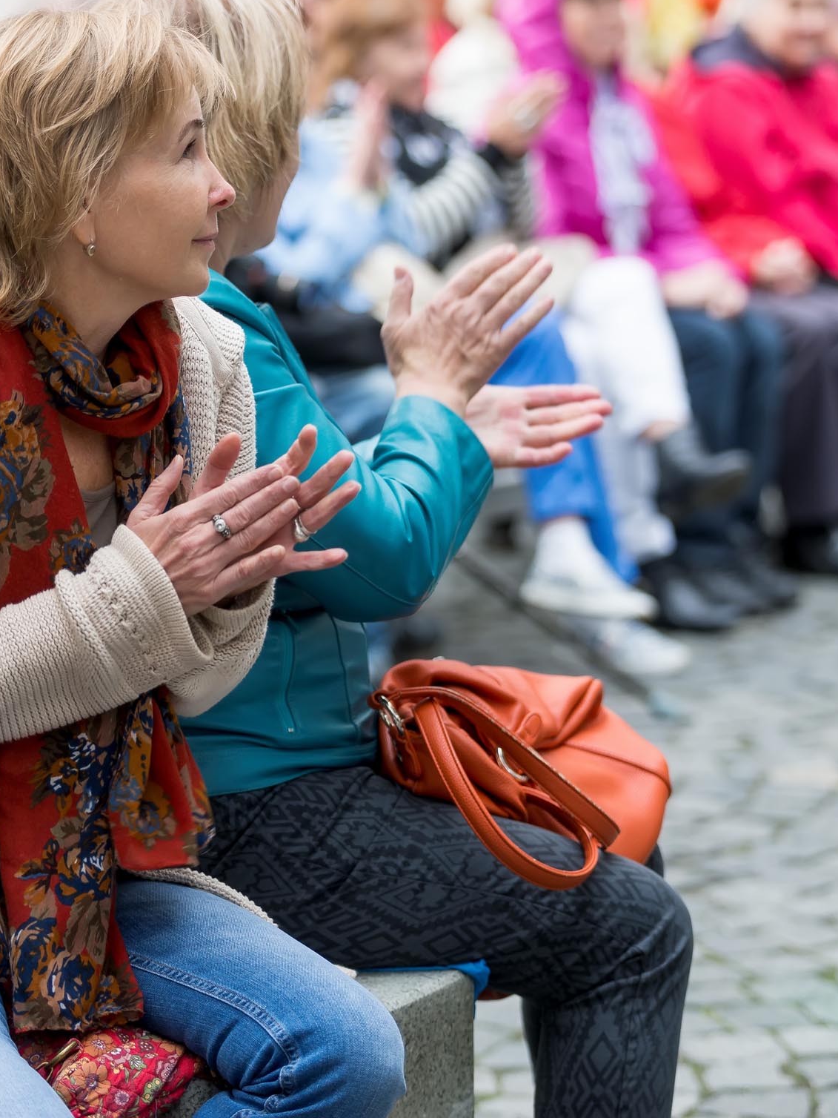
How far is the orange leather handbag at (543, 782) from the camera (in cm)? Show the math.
Edge pixels: (397, 664), (649, 858)
Physical span ~ 40.1 cm
Span in the image = sqrt((649 - 397)**2 + (858 - 664)**2) = 318 px
Focal length ~ 3900 px
Depth = focal length * physical span / span in the image = 3900 * 40.1 / 318 = 491.8 cm
